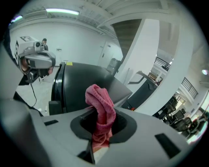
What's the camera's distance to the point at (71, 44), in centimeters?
213
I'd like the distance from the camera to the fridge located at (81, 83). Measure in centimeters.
21
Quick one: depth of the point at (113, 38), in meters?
2.81
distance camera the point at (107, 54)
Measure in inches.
142
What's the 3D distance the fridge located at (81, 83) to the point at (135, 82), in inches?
51
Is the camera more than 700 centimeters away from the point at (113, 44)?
No
